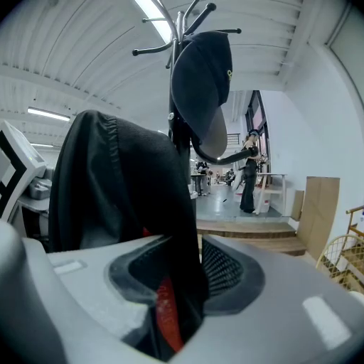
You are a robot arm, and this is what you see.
For my depth test, please say which of the surface at (220, 214) and the surface at (226, 235) is the farther object. The surface at (220, 214).
When you look at this picture and think about how far things are from the camera, which would you say is nearer, the surface at (232, 212) or the surface at (215, 85)? The surface at (215, 85).
What is the distance between the camera and the surface at (250, 165), in metres? 1.82 m.
Could you figure out which of the surface at (249, 179) and the surface at (198, 100) is farther away? The surface at (249, 179).
how far the surface at (220, 214) from the surface at (249, 179)
Answer in metres. 0.89 m.
